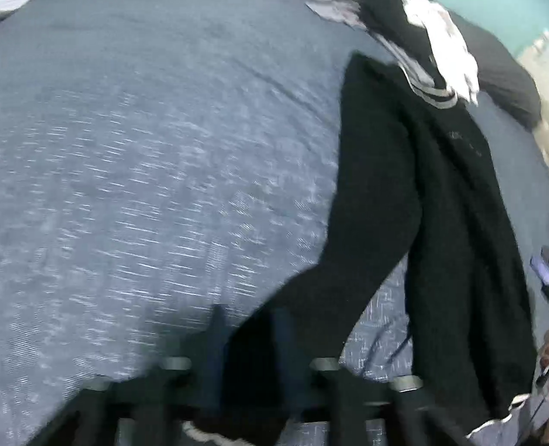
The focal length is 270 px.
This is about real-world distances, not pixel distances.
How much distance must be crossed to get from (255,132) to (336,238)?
0.437ft

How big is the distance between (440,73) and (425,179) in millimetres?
463

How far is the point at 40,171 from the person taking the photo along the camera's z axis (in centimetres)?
17.6

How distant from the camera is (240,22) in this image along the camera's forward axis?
36.5 cm

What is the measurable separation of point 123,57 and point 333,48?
35.0 centimetres

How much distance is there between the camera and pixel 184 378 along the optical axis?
7.2cm

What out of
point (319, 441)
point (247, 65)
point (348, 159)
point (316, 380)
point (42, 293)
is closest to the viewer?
point (316, 380)

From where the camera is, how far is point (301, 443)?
154 mm

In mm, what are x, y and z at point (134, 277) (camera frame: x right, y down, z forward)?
(-100, 38, 168)

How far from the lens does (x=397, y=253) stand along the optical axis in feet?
0.763

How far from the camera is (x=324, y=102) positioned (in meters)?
0.321

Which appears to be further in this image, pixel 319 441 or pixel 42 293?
pixel 319 441

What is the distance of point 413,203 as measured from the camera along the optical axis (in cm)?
26.2

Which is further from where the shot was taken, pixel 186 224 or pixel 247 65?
pixel 247 65

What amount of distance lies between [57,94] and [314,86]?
0.334m

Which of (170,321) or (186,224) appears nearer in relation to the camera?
(170,321)

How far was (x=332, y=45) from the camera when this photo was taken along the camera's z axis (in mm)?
408

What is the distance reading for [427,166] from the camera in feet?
0.973

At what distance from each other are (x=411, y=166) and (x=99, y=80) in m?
0.395

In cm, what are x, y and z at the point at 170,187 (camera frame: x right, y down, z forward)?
(-8.6, -3.0, 21.0)

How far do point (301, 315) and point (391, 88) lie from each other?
0.371 m

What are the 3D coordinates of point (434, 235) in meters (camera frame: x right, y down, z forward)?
(0.180, 0.011, 0.261)

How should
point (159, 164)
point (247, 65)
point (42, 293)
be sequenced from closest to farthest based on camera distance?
point (42, 293) < point (159, 164) < point (247, 65)
